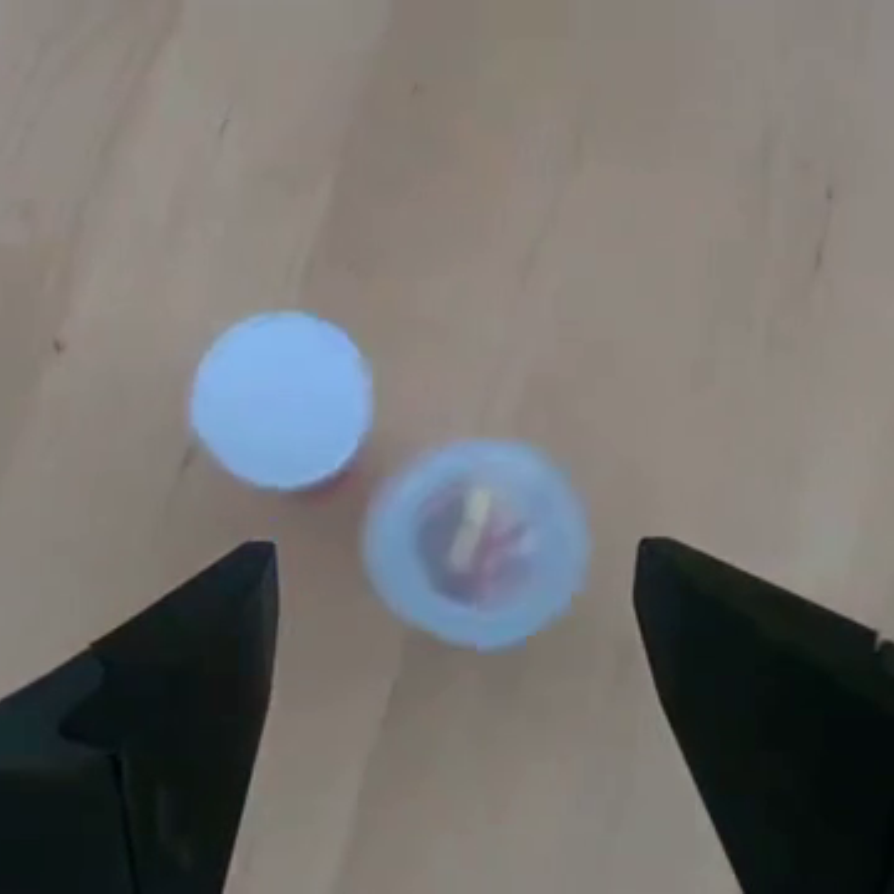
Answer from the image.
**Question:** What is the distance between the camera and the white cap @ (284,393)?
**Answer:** 0.119 m, roughly.

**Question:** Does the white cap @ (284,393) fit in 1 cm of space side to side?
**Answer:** No

